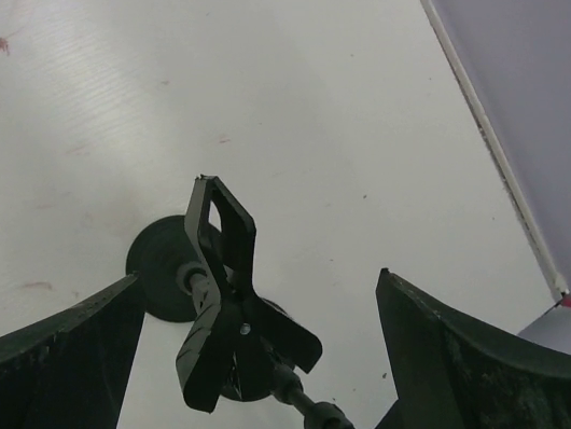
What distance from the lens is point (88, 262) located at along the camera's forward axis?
0.411 m

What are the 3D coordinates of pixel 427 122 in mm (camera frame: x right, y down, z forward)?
(179, -116, 541)

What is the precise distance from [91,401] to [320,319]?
0.394 m

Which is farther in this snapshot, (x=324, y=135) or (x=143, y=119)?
(x=324, y=135)

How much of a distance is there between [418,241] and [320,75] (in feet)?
0.765

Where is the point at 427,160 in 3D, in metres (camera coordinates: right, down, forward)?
(0.178, -0.068, 0.538)

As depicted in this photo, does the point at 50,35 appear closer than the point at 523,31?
Yes

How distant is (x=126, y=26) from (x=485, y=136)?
1.510 feet

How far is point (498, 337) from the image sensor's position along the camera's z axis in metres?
0.088

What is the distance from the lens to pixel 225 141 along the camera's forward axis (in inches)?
18.15

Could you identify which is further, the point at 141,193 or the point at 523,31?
the point at 523,31

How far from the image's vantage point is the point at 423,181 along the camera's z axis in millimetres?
534

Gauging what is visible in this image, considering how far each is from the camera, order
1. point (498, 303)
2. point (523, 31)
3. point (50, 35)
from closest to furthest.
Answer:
1. point (50, 35)
2. point (523, 31)
3. point (498, 303)

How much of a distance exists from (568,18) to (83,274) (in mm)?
549

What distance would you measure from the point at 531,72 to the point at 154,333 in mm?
511

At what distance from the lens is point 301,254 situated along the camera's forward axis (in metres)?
0.478

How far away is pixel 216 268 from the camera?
0.460ft

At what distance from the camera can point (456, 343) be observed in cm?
8.6

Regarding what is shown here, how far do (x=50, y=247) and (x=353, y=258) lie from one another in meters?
0.323

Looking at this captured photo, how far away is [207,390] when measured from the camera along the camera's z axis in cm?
13.8

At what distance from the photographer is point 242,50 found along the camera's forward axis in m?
0.474

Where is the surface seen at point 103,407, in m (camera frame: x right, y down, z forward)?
(-0.049, 0.052, 0.111)

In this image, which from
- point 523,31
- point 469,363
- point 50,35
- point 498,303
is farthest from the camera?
point 498,303
